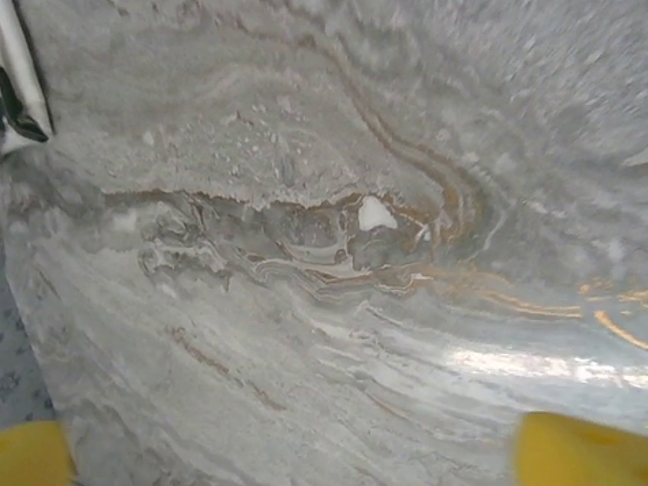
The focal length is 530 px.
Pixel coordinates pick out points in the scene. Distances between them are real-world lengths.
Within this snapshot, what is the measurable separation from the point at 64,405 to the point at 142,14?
483mm

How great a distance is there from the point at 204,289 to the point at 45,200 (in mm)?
218

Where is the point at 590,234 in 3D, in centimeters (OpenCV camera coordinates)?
(10.2, -0.3, 21.1)

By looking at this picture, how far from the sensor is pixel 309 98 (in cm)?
26.8

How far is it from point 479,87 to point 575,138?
0.041 m

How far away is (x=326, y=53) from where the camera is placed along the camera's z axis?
9.99 inches

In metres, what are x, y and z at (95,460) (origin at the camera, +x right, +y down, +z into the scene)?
(-0.267, 0.255, 0.600)

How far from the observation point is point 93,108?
0.385 m

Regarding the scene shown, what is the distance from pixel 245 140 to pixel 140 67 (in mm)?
100

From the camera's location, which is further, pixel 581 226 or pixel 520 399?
pixel 520 399

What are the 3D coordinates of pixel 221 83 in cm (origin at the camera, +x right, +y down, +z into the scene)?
(-5.9, -9.1, 30.0)

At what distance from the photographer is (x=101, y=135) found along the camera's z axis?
388 mm

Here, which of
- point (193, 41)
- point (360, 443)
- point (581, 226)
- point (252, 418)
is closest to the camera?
point (581, 226)

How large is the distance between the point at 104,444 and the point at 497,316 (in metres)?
0.497

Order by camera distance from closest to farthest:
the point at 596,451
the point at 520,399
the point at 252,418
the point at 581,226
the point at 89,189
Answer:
1. the point at 596,451
2. the point at 581,226
3. the point at 520,399
4. the point at 252,418
5. the point at 89,189

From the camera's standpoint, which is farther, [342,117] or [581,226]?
[342,117]

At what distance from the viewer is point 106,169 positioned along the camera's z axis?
0.399 m

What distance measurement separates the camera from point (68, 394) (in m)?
0.588

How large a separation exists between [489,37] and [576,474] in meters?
0.175

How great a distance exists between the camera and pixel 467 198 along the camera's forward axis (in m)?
0.235

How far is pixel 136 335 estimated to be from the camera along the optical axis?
0.450 metres

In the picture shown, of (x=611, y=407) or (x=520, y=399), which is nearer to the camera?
(x=611, y=407)

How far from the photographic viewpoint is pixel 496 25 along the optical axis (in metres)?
0.207
